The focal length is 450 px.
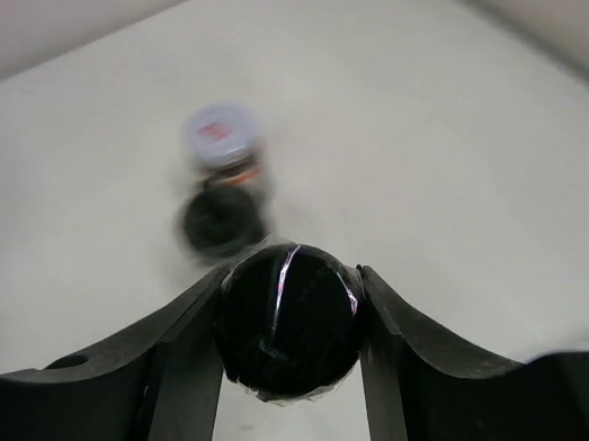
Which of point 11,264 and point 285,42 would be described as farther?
point 285,42

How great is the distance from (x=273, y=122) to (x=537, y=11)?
1.097ft

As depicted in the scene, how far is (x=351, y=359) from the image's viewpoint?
4.28 inches

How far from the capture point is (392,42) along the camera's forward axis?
55.2 centimetres

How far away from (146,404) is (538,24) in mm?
597

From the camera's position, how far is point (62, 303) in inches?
15.81

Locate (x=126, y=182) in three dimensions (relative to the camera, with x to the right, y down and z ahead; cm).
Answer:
(-17.4, -3.9, 46.8)

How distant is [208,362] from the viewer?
0.365 feet

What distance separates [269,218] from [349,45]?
26.9cm

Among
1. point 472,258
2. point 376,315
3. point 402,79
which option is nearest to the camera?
point 376,315

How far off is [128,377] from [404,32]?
0.58 metres

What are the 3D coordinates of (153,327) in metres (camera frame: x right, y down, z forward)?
(-0.029, 0.023, 0.094)

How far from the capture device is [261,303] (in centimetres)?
11.1

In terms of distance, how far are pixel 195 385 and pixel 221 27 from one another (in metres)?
0.58

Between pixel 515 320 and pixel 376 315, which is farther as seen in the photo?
pixel 515 320

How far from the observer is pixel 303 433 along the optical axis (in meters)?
0.33

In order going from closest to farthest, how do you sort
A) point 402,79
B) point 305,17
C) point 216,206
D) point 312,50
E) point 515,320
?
point 216,206, point 515,320, point 402,79, point 312,50, point 305,17

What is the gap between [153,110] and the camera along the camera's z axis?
52.3 centimetres

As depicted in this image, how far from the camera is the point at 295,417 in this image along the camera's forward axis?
0.33 m

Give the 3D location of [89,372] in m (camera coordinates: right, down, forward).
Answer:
(-0.030, 0.022, 0.066)

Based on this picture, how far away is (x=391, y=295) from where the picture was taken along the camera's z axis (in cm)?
11.2

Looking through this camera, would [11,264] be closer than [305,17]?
Yes

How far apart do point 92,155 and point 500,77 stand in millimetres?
468
